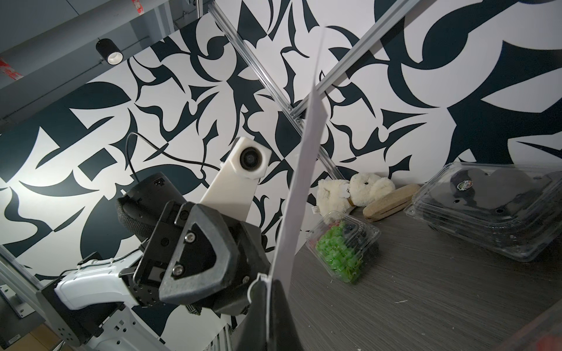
Operator: How far is the fingertip position from the black berry box located at (492, 209) in cm?
Robot: 39.8 centimetres
